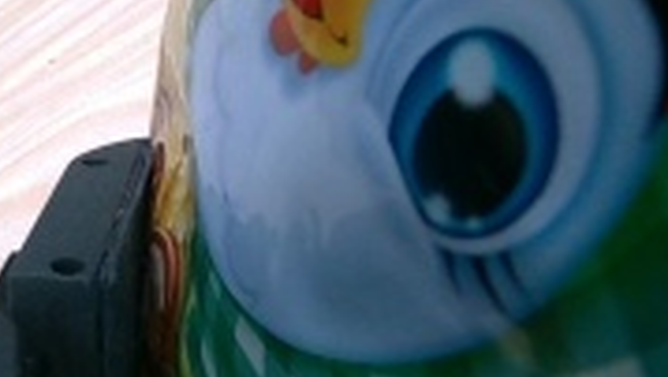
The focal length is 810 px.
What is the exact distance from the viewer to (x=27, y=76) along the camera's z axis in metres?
0.22

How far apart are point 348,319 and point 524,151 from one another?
0.063ft

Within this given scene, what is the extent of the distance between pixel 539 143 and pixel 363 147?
0.01 metres

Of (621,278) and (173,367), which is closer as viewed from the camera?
(621,278)

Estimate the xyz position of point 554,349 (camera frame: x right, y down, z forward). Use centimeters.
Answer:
(1.4, 1.0, 5.2)

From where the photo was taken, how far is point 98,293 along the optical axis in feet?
0.24

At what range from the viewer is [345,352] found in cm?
6.2

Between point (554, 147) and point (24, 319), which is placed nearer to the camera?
point (554, 147)

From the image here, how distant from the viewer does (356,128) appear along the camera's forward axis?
0.06 metres

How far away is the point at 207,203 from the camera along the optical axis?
75 millimetres

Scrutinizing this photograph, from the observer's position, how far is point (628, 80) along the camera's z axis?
0.155 ft

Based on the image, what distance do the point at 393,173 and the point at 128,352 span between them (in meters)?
0.04

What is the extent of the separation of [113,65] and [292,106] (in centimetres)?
16.9

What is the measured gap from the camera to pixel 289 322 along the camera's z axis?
66 millimetres

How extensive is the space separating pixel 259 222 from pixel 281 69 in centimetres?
1.3

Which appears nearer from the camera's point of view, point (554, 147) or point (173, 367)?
point (554, 147)

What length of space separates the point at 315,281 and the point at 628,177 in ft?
0.08

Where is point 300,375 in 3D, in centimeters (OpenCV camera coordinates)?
(-0.3, 1.5, 6.6)

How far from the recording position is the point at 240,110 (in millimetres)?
71

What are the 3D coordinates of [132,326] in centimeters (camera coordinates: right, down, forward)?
(-2.2, 1.5, 8.5)

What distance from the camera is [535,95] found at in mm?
51
